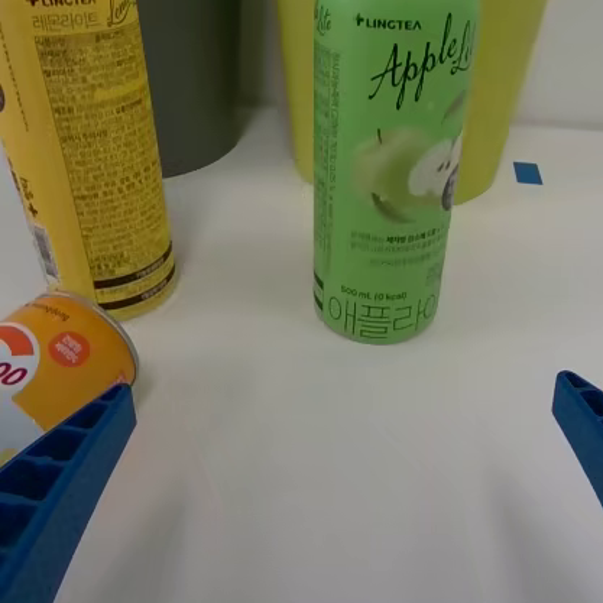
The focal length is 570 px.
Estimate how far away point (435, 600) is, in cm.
17.5
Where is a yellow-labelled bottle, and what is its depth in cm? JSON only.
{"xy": [78, 133], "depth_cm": 22.5}
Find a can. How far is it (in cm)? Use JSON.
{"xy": [49, 359], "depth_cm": 19.0}
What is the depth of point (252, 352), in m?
0.265
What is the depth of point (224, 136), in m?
0.439
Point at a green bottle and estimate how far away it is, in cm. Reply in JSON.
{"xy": [396, 23], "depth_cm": 19.2}
